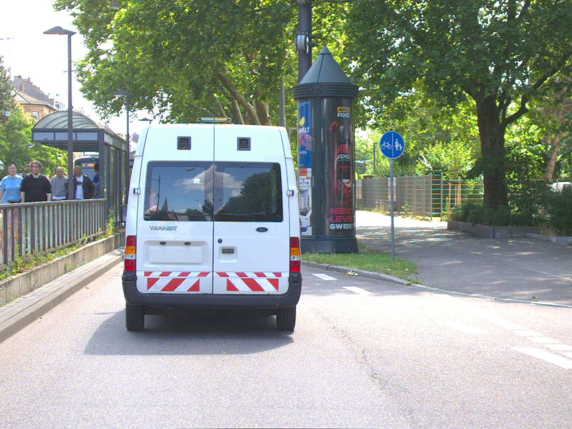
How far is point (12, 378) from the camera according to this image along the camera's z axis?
33.9 ft

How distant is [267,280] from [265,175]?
2.84m

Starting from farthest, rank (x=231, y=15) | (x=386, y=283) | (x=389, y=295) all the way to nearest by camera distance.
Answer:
1. (x=231, y=15)
2. (x=386, y=283)
3. (x=389, y=295)

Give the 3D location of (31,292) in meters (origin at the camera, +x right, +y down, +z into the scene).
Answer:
(-3.48, 1.06, 16.72)

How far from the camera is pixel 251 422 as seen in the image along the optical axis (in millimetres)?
8518

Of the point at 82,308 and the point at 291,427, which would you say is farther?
the point at 82,308

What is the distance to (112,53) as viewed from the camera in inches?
2597

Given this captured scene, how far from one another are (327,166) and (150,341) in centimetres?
1827

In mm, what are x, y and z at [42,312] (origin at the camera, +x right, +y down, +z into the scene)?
(-2980, 1191, 14967)

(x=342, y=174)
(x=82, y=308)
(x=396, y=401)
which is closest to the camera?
(x=396, y=401)

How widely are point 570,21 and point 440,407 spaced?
26.1 m

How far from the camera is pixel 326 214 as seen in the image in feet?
102

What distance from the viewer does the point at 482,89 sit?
40.9 m

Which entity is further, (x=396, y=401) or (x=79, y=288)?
(x=79, y=288)

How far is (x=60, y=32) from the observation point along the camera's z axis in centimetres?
2523

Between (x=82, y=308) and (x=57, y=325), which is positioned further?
(x=82, y=308)

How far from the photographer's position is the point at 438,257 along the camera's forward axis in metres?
29.3

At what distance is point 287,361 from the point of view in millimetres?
11618

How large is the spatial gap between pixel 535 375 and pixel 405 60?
79.0ft

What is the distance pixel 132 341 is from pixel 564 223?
23.6 meters

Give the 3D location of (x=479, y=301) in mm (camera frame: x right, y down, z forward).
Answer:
(3041, 1356, 19272)

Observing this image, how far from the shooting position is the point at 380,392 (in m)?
9.76

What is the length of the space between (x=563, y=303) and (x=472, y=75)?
15.9 meters
